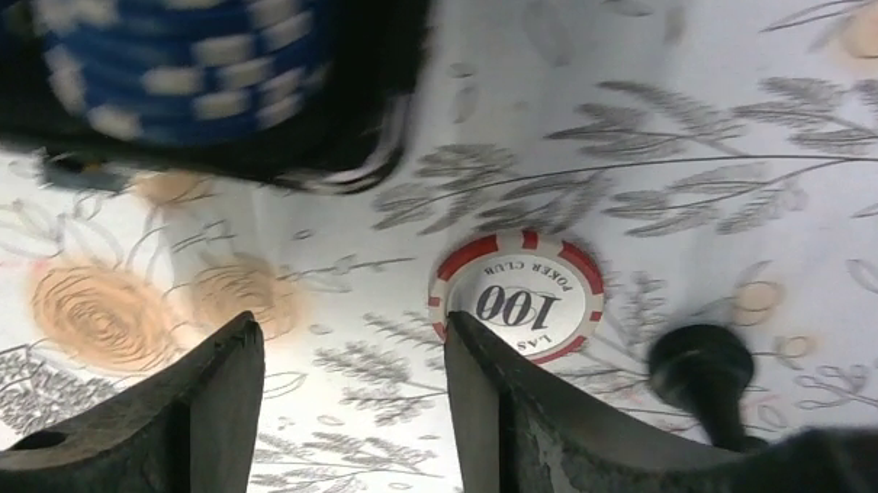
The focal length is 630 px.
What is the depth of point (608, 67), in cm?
11.4
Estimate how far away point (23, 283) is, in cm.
16.4
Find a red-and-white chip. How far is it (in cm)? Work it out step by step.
Position in the image: (520, 277)
Opposite edges: (436, 271), (601, 314)
Size in the image = √((601 - 436)² + (314 - 271)²) = 171 px
True size ≈ 4.1 cm
Distance = focal length × true size / size in the image = 630 × 4.1 / 171 = 15.1 cm
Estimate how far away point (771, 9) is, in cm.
10.5
